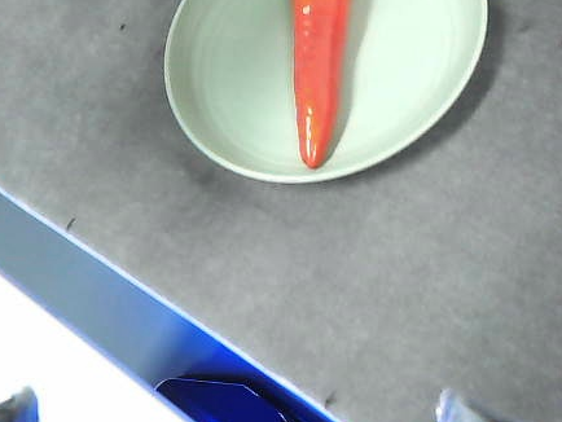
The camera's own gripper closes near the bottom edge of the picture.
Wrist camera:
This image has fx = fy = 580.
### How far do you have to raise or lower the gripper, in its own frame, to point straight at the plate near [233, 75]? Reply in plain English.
The TCP, moving up or down in the gripper frame to center on the plate near [233, 75], needs to go 6.7 cm up.

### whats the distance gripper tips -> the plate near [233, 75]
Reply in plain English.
Straight-line range from the fingertips to the plate near [233, 75]: 31.6 cm.

